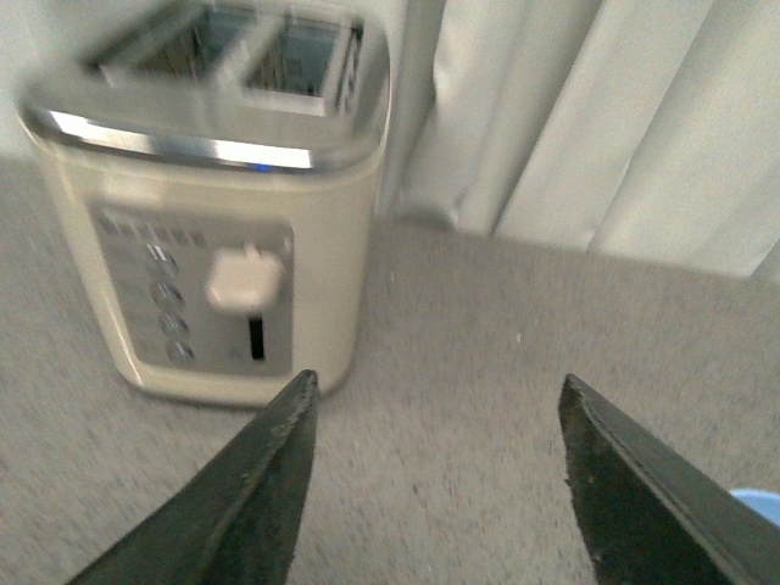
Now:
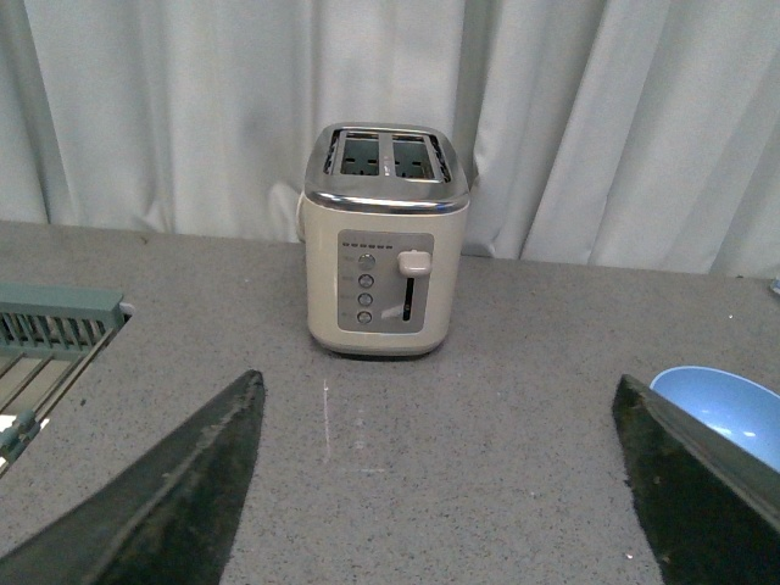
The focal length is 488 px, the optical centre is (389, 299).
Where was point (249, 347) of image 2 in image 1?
[12, 369]
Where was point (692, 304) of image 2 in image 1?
[730, 326]
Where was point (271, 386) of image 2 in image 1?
[15, 457]
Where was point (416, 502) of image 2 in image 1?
out of view
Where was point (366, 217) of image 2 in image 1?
[136, 174]
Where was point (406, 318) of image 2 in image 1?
[258, 357]
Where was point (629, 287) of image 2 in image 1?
[642, 291]
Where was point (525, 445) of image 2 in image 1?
out of view
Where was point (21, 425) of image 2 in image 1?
out of view
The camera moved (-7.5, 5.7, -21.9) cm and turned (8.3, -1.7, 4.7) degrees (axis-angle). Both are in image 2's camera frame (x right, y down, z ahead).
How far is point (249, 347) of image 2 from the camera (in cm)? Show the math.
Match in image 1: (12, 369)
Lens distortion: small
Without the rotation = (12, 369) rotated by (-8.3, 1.7, -4.7) degrees = (31, 472)
Parallax in x = 31 − 249 = -218 px
Pixels from centre = 31 − 389 = -358 px
Depth = (focal length × move right − pixels from centre × move ahead) ÷ parallax = (488 × (-7.5) − (-358) × (-21.9)) ÷ (-218) = (-3660 − 7840.2) ÷ (-218) = -11500.2 ÷ (-218) = 52.8 cm
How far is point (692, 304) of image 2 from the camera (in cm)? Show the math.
Match in image 1: (730, 326)
Lens distortion: small
Without the rotation = (730, 326) rotated by (-8.3, 1.7, -4.7) degrees = (761, 369)
Parallax in x = 761 − 692 = 69 px
Pixels from centre = 761 − 389 = 372 px
Depth = (focal length × move right − pixels from centre × move ahead) ÷ parallax = (488 × (-7.5) − 372 × (-21.9)) ÷ 69 = (-3660 − (-8146.8)) ÷ 69 = 4486.8 ÷ 69 = 65.0 cm
